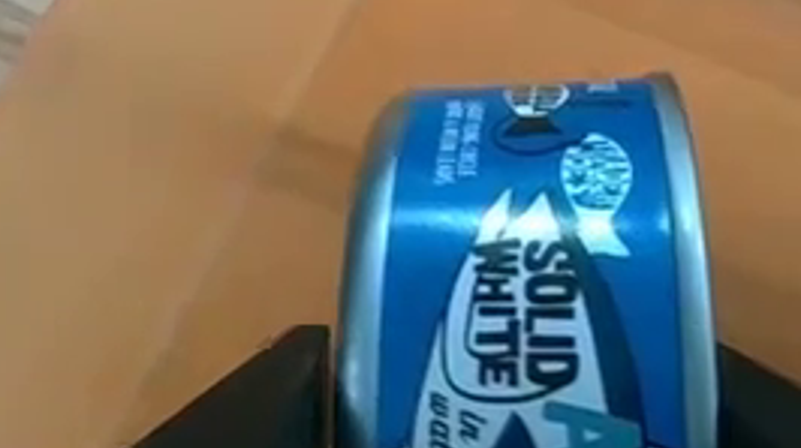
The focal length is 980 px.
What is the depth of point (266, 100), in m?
0.186
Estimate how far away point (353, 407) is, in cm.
8.9
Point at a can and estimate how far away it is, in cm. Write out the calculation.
Pixel: (525, 341)
Edge pixels: (338, 416), (715, 416)
Size in pixels = 715 - 338 = 377 px
Actual size: about 3.3 cm
Distance = focal length * actual size / size in pixels = 980 * 3.3 / 377 = 8.6 cm
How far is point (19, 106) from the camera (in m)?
0.195
